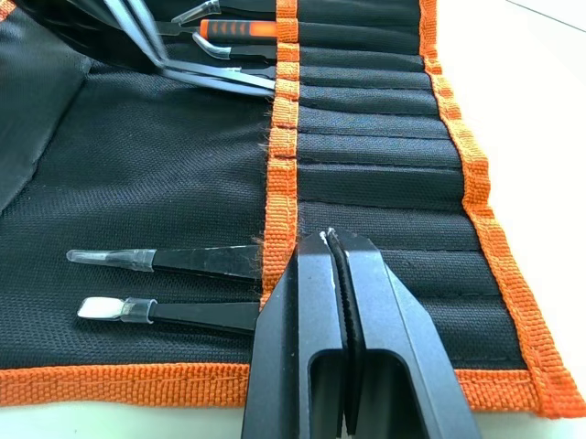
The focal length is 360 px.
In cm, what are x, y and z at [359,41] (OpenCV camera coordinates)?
(3.0, -8.1, 16.3)

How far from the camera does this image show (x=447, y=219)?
0.118 metres

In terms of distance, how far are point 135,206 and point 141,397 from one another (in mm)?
55

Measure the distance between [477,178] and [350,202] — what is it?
0.149 ft

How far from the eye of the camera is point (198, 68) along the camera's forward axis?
14.7 centimetres

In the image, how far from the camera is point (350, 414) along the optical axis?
63 mm

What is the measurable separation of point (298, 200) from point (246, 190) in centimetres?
1.7

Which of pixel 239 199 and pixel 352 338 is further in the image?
pixel 239 199

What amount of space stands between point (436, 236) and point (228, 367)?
7.3 cm

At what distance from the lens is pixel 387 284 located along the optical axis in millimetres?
70

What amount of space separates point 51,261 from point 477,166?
13.9cm

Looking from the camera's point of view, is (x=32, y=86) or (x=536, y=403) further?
(x=32, y=86)

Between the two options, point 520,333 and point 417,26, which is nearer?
point 520,333

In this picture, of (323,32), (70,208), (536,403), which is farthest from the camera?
(323,32)

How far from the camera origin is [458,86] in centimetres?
15.3

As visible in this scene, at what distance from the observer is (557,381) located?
0.282 feet

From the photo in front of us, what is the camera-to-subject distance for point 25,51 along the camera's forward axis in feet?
0.458

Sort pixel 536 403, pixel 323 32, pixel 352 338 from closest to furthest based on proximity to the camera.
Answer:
pixel 352 338, pixel 536 403, pixel 323 32

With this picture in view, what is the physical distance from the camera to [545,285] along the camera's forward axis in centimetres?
10.0

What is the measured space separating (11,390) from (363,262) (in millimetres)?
86

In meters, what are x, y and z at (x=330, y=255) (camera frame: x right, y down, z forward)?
(0.008, 0.009, 0.079)

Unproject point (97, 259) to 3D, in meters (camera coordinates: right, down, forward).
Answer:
(-0.056, 0.012, 0.101)

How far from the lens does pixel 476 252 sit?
0.110m
